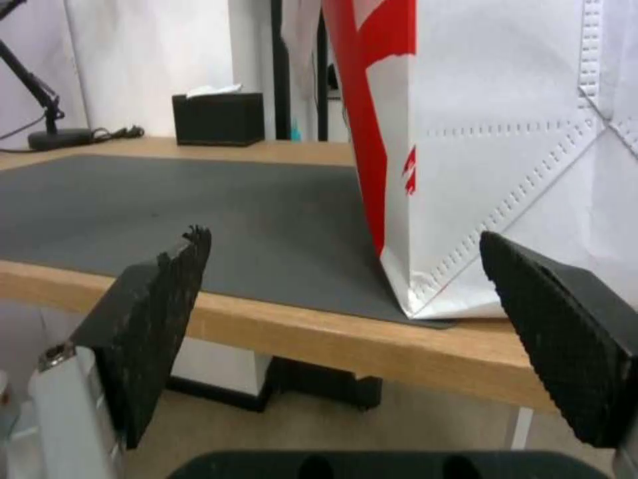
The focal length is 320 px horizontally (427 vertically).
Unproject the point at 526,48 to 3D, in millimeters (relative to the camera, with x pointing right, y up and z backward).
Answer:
(127, 88, -196)

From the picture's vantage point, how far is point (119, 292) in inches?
3.31

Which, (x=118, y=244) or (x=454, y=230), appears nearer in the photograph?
(x=454, y=230)

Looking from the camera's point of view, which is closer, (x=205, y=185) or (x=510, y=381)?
(x=510, y=381)

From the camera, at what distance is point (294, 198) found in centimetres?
47.3

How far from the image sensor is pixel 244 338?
277 millimetres

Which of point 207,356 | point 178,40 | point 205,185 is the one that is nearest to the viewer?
point 205,185

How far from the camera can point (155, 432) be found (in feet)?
3.81

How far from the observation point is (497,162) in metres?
0.21

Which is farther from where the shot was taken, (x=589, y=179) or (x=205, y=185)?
(x=205, y=185)

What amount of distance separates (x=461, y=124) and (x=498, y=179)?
38 mm

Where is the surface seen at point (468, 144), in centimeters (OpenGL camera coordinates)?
(10.0, 4.8, -21.6)

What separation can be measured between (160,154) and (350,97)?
0.63 metres

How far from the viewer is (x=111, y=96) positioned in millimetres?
1011

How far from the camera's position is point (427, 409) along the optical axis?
119.1 centimetres

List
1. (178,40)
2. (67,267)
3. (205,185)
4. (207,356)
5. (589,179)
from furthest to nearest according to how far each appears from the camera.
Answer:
(207,356) > (178,40) > (205,185) > (67,267) > (589,179)

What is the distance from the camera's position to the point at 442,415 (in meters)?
1.17

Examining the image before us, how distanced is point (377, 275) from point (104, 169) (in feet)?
1.95

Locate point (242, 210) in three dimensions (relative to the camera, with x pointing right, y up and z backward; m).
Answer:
(-0.105, 0.030, -0.440)

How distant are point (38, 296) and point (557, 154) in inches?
18.48

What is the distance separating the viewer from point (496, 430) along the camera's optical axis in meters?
1.11

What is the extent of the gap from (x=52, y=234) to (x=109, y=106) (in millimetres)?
785

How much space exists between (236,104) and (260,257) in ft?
1.76
